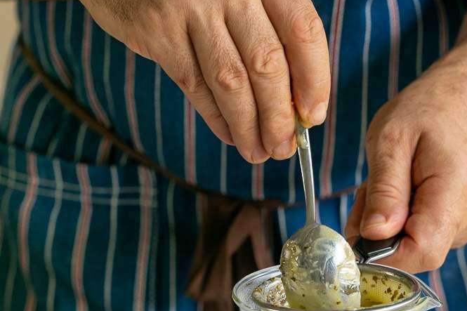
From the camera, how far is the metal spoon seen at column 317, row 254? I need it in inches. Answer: 29.0 inches
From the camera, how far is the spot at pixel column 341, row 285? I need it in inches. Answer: 29.0 inches
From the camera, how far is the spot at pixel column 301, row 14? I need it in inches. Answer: 29.5 inches
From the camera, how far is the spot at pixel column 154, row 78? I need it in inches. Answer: 40.9 inches
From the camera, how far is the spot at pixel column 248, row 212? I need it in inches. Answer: 42.6 inches
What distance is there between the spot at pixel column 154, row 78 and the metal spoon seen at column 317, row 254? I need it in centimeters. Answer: 34.9 centimeters
